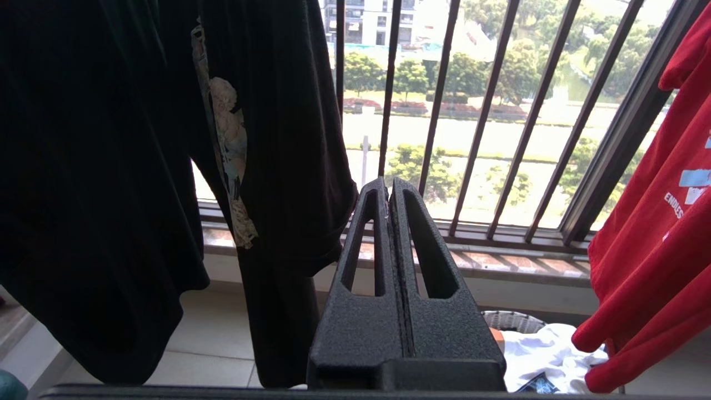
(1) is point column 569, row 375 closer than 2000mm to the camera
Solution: Yes
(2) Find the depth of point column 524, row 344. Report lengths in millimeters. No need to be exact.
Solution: About 783mm from the camera.
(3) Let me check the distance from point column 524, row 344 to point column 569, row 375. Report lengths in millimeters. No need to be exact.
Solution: Best guess: 98mm.
